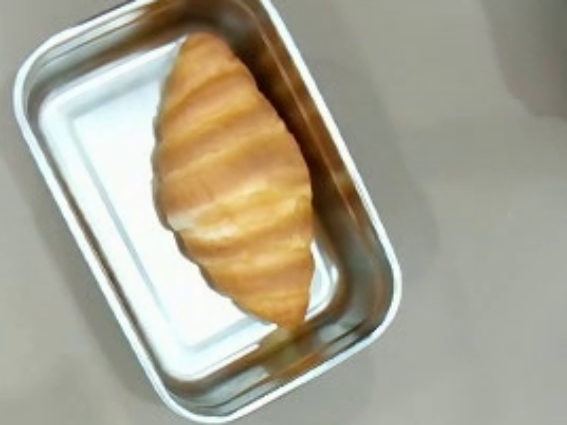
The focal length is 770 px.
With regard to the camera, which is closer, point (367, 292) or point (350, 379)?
point (367, 292)

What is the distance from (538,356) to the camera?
44.7 cm

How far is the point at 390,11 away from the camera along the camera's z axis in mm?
424

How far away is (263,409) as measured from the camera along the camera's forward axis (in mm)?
389

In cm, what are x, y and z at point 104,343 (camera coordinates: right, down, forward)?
(-8.7, 6.4, 36.4)

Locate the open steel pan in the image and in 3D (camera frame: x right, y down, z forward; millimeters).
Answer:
(96, 130), at (-89, -41, 363)

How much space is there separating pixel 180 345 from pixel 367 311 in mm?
93

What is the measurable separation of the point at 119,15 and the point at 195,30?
50mm

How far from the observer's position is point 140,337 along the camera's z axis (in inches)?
13.75

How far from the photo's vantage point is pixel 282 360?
1.210 feet

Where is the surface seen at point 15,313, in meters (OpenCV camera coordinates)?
(-0.128, 0.048, 0.350)

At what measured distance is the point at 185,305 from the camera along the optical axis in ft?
1.225

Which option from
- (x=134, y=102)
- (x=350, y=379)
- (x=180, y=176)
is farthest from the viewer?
(x=350, y=379)

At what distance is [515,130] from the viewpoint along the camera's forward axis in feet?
1.470

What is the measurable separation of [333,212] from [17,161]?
154 mm

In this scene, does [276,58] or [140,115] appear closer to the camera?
[276,58]

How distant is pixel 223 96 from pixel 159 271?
0.091 m

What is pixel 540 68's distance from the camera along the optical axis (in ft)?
1.501
